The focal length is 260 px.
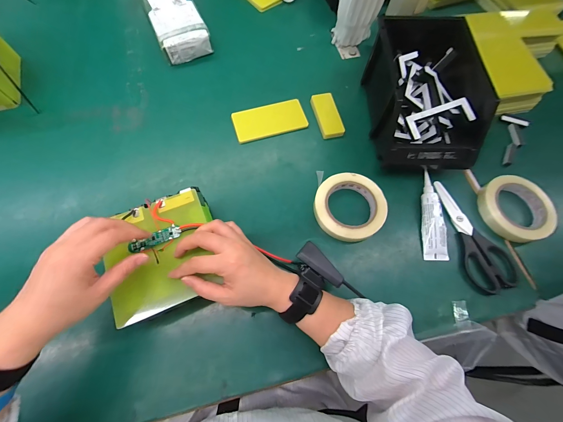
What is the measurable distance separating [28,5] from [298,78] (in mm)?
638

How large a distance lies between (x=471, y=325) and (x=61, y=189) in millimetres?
693

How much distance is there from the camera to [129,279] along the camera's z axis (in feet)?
1.035

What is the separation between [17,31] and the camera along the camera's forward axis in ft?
1.896

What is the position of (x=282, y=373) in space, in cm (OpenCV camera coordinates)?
(0.1, 21.0, 33.5)

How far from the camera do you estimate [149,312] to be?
1.025ft

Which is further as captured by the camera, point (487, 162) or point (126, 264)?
point (487, 162)

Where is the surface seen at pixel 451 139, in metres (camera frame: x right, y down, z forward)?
(0.300, -0.126, 0.456)

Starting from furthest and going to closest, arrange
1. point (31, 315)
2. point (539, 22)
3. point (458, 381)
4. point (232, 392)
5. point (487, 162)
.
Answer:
point (539, 22) → point (487, 162) → point (232, 392) → point (458, 381) → point (31, 315)

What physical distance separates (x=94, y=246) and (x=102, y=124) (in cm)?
34.4

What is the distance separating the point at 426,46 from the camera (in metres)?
0.502

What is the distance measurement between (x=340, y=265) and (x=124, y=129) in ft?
1.530

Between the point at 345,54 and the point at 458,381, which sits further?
the point at 345,54

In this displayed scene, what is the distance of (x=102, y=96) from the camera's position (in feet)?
1.695

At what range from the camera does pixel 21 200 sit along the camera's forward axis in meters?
0.442

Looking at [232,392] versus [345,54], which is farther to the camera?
[345,54]

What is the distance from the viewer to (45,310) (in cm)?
23.3

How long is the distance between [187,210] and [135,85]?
13.85 inches

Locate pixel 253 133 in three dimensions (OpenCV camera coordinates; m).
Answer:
(-0.052, -0.145, 0.485)

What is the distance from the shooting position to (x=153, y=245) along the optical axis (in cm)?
33.4

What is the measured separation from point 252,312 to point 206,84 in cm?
45.5

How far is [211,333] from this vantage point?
36.3 cm

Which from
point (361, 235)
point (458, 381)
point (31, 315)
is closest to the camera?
point (31, 315)
